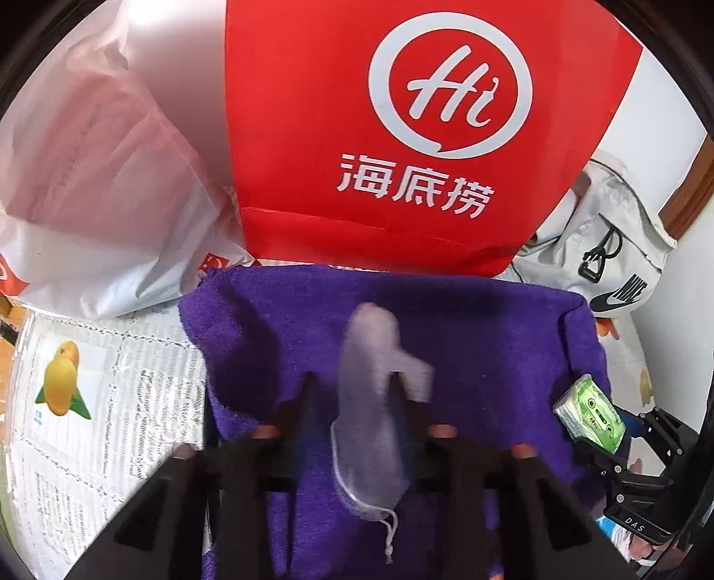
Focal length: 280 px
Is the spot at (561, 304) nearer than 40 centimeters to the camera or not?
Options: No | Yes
Yes
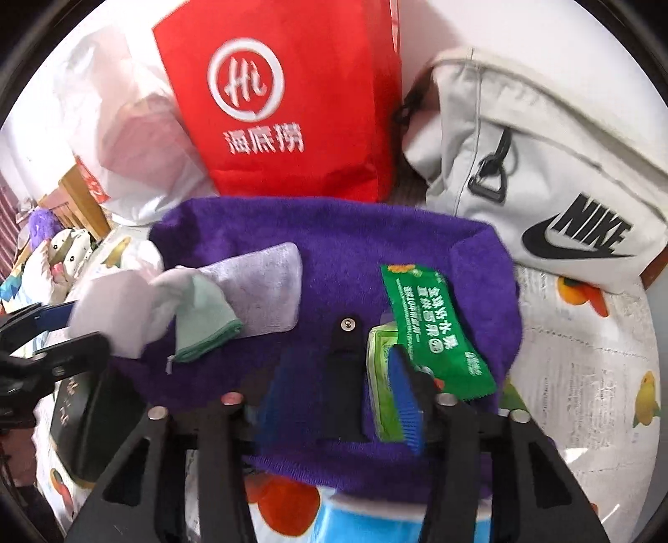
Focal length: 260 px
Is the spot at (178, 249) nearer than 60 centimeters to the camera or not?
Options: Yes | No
Yes
